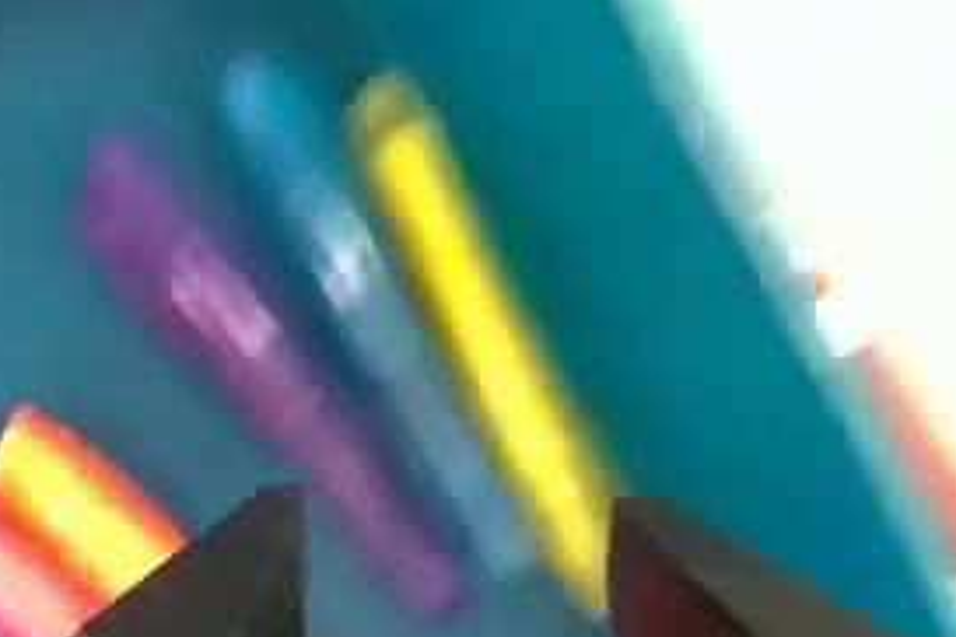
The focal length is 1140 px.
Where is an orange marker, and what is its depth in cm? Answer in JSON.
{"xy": [61, 488], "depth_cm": 15.7}
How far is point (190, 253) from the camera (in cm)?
15.8
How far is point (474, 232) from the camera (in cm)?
16.4
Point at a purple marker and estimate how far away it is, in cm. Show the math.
Position in the image: (176, 274)
Edges: (91, 169), (453, 610)
Size in pixels = √((453 - 91)² + (610 - 169)²) = 571 px
Real size ≈ 8.6 cm
Depth = focal length · real size / size in pixels = 1140 · 8.6 / 571 = 17.2 cm
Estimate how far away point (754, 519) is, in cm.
14.7
